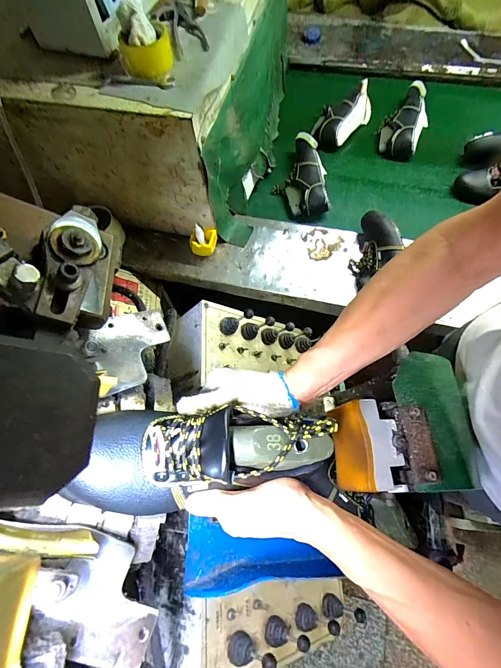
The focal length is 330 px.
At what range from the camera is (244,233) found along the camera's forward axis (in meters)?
0.916

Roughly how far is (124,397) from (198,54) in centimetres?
70.5

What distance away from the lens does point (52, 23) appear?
2.018 feet

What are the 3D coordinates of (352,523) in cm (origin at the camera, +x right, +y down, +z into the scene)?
(10.3, 19.1, 32.8)

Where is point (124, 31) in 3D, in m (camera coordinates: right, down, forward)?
(-0.231, -0.556, 0.597)

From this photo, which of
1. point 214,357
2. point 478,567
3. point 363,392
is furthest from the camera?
point 478,567

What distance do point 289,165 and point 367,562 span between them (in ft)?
3.584

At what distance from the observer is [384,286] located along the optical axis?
35.9 cm

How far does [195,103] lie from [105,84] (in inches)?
7.34

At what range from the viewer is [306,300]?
2.753 feet

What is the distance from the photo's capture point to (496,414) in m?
0.416

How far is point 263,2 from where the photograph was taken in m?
0.866

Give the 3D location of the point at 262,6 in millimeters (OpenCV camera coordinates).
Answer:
(33, -873, 868)

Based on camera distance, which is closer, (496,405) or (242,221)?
(496,405)

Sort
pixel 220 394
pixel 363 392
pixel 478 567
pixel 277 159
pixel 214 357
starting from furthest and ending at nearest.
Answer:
pixel 478 567 → pixel 277 159 → pixel 214 357 → pixel 363 392 → pixel 220 394

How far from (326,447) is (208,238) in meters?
0.701

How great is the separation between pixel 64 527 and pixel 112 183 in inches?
29.57

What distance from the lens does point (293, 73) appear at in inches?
47.68

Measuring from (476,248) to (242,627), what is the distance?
643mm

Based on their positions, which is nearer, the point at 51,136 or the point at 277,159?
the point at 51,136

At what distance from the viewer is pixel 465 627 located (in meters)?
0.272

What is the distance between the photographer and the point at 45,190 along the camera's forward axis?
2.773 feet
